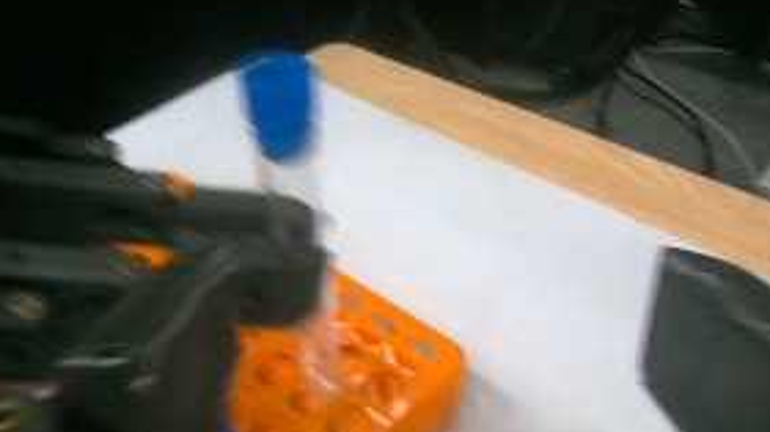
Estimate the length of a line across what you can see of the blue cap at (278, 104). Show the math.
Real size ≈ 1.3 cm
Endpoints: (247, 112), (311, 97)
Size in pixels = √((311 − 247)² + (112 − 97)²) = 66 px
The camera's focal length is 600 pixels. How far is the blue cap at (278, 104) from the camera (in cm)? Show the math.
Depth = focal length × real size / size in pixels = 600 × 1.3 / 66 = 11.8 cm
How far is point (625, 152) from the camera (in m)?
0.474
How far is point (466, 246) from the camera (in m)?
0.384
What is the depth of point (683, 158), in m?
1.449
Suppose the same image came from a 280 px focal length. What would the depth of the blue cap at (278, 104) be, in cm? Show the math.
Depth = focal length × real size / size in pixels = 280 × 1.3 / 66 = 5.5 cm
